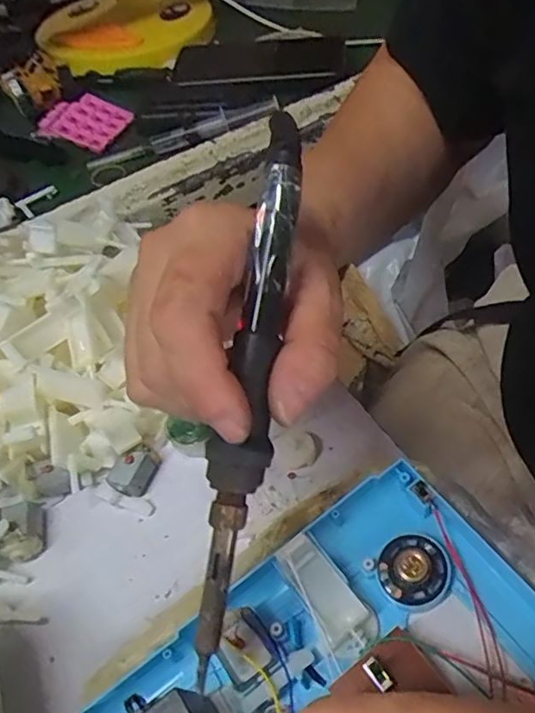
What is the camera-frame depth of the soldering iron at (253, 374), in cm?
20.0
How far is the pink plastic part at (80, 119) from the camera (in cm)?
53.2
